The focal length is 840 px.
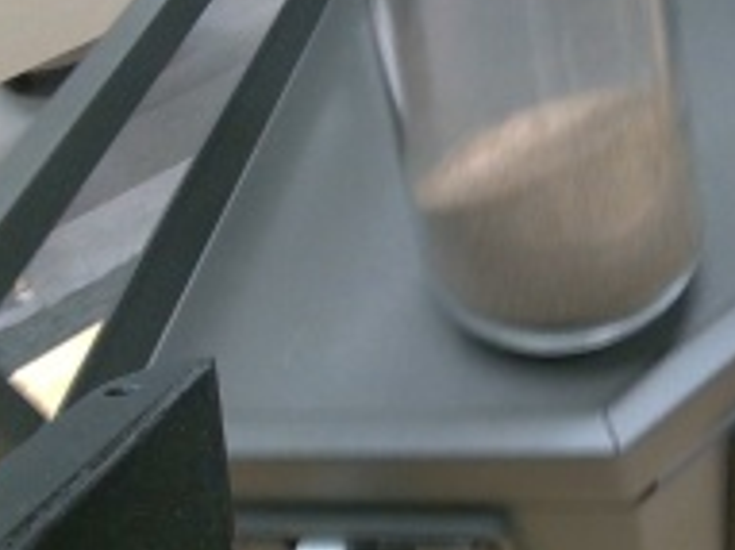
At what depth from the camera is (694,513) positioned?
0.17 m

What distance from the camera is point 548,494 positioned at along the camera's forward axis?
0.16 meters

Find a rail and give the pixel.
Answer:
(109, 125)

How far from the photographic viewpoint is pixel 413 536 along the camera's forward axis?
17.2 centimetres

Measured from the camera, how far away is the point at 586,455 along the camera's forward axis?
0.15 m

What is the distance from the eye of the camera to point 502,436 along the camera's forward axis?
0.502 feet

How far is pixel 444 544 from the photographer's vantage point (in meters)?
0.17

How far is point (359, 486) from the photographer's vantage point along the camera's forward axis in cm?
17.1

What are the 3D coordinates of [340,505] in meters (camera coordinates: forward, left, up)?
(0.178, 0.005, -0.049)

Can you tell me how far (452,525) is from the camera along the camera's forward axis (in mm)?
169
